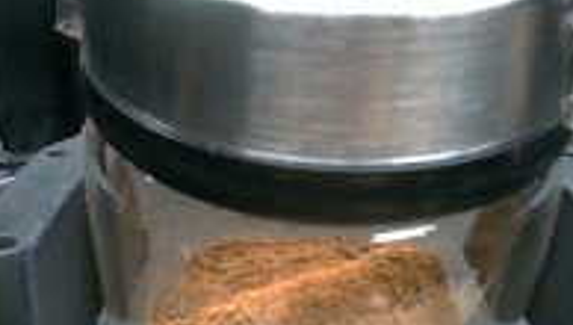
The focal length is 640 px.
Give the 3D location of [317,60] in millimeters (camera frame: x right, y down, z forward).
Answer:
(3, -9, 56)

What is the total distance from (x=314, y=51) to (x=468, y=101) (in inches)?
0.60

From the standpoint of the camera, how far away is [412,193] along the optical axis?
0.062m

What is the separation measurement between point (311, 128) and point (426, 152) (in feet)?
0.036

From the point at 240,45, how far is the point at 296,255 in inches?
0.89

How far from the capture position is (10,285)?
0.073 metres

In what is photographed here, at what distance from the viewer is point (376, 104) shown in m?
0.058

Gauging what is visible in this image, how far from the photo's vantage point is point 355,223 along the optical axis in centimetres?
6.2

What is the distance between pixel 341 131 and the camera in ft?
0.192

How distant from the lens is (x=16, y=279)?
73 millimetres

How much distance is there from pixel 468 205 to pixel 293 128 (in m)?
0.020

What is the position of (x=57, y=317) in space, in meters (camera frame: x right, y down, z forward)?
(-0.029, 0.020, 0.081)

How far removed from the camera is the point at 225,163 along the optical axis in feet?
0.200

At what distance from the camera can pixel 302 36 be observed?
0.182 ft

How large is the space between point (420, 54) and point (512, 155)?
0.62 inches

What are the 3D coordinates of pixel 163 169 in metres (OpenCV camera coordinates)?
(-0.012, 0.001, 0.064)

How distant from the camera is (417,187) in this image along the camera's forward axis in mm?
62
